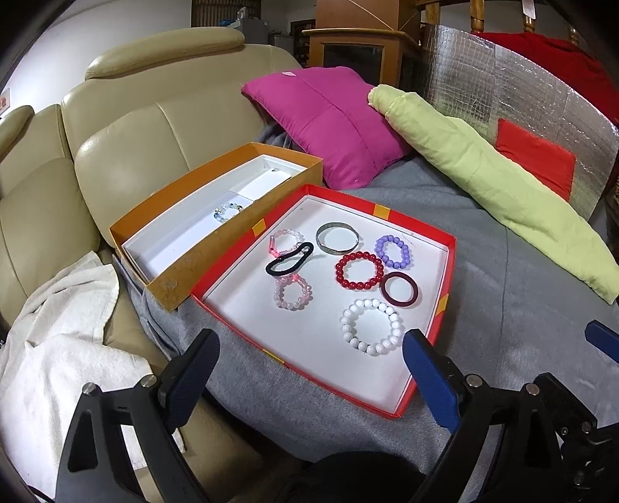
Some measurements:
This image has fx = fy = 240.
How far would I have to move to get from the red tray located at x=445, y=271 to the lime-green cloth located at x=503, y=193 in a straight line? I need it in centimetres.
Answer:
29
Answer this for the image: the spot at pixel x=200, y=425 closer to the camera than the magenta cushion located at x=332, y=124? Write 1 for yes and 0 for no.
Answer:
1
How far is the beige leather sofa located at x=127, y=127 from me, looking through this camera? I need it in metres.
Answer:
0.32
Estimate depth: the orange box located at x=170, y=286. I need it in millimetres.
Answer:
249
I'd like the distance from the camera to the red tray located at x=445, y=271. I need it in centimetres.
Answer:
29
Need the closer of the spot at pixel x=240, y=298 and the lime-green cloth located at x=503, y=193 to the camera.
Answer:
spot at pixel x=240, y=298
